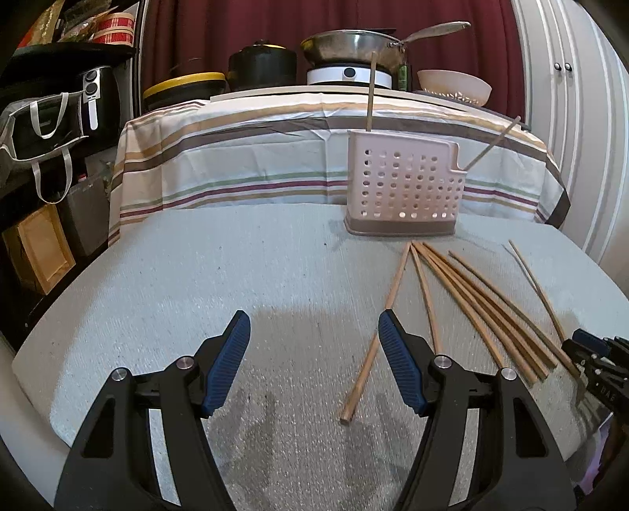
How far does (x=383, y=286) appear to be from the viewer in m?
0.247

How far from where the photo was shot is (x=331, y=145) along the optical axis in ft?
1.578

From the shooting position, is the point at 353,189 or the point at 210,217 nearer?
the point at 353,189

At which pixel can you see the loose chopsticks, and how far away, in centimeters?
(469, 311), 20.1 centimeters

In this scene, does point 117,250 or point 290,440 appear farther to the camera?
point 117,250

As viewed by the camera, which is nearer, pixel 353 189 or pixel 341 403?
pixel 341 403

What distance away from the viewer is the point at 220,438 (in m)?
0.113

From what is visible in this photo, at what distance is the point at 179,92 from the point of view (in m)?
0.515

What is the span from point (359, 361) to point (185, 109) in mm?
679

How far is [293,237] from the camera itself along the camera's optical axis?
0.340 meters

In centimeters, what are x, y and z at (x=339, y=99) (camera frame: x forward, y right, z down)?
(45.1, 5.3, -33.8)

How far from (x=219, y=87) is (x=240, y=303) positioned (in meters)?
0.744

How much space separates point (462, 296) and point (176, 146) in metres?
0.656

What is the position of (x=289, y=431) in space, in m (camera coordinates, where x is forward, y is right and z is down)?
(0.123, -0.016, 0.112)

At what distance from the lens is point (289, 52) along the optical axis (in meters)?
0.539

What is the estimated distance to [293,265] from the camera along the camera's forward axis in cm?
28.2

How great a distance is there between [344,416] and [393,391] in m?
0.041

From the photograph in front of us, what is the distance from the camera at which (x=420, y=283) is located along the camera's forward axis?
0.249 meters
